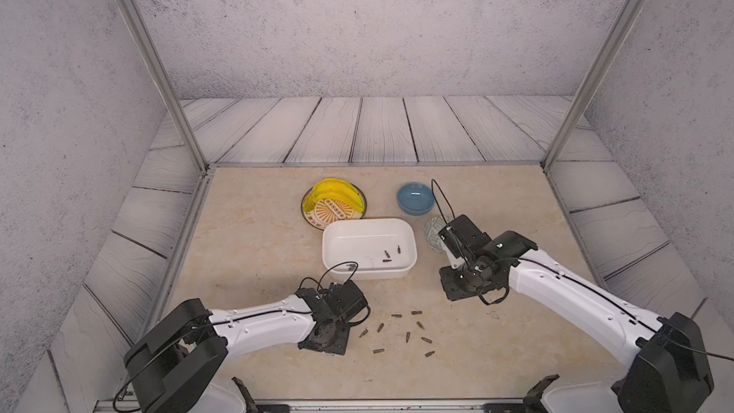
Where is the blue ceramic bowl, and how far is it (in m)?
(415, 199), 1.113 m
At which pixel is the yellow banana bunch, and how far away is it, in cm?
(329, 188), 109.3 cm
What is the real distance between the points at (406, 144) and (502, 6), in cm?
47.4
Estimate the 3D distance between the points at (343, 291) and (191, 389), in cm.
32.7
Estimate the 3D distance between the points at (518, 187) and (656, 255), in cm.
40.7
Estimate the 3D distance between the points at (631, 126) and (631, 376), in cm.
70.2
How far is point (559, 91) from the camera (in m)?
1.064
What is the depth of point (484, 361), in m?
0.832
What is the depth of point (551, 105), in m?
1.101
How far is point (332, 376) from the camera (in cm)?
81.0
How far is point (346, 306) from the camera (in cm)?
68.9
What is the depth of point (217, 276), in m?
0.975
